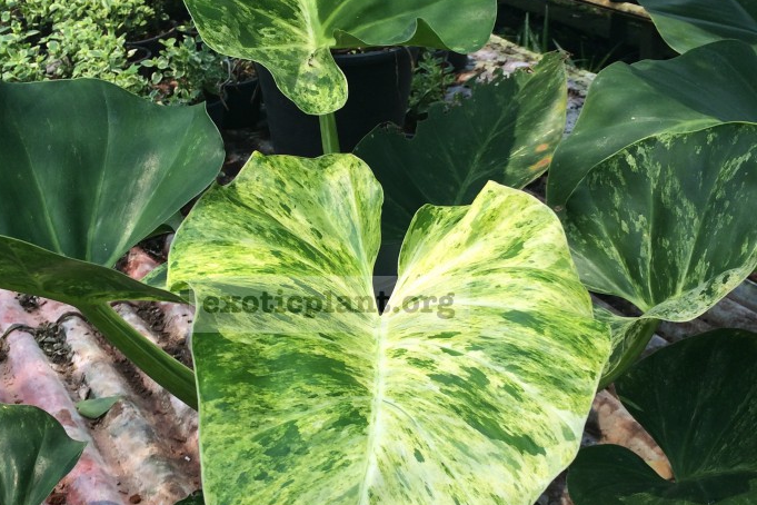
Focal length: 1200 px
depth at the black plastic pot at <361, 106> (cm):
140
